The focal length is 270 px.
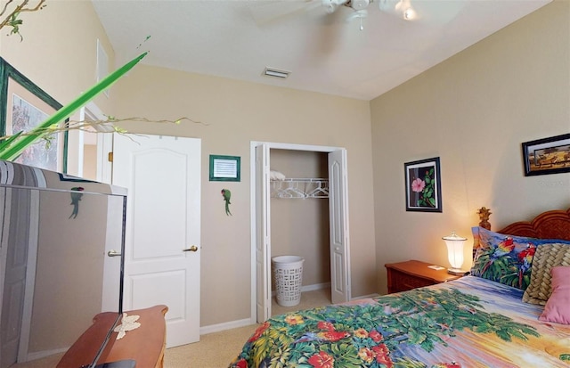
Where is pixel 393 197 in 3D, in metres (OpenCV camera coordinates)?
(1.45, 0.18, 3.60)

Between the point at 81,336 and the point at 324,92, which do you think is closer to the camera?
the point at 81,336

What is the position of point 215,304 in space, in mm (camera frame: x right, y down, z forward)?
(-772, 1345, 3004)

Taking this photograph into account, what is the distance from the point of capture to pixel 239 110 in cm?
327

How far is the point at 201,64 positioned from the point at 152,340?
8.72 ft

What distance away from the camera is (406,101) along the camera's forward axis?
342 centimetres

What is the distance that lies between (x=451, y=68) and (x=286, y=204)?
2687 millimetres

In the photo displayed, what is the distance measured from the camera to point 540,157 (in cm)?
214

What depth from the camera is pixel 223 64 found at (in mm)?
2928

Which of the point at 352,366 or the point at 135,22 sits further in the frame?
the point at 135,22

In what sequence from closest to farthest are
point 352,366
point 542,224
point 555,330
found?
point 352,366
point 555,330
point 542,224

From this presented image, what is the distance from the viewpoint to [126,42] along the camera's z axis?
2.49 m

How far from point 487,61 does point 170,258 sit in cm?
362

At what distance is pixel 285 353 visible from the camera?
122 cm

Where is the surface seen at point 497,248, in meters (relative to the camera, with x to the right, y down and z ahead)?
(1.64, 0.50, 2.07)

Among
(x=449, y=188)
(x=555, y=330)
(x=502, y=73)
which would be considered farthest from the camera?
(x=449, y=188)

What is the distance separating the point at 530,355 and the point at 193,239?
8.65ft

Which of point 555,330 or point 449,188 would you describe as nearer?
point 555,330

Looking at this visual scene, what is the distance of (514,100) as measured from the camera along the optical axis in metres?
2.33

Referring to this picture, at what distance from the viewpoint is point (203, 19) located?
2199 mm

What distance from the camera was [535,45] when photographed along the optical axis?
2186 mm

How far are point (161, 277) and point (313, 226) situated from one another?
2.39 metres

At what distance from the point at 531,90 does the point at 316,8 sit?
1.89 m
